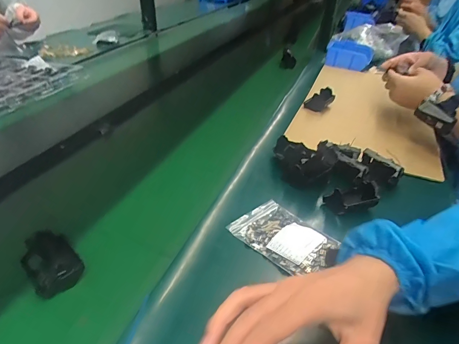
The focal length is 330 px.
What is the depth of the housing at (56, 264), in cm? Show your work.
Edges: (35, 232), (66, 290)
Physical size ~ 7.7 cm
Apparent size = sqrt((66 - 35)**2 + (290 - 232)**2) = 66 px
Distance = focal length * physical size / apparent size = 330 * 7.7 / 66 = 38.5 cm
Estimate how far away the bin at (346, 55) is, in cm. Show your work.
Edges: (326, 50), (372, 59)
Physical size ~ 15.1 cm
Apparent size = sqrt((372 - 326)**2 + (59 - 50)**2) = 47 px
Distance = focal length * physical size / apparent size = 330 * 15.1 / 47 = 106.0 cm
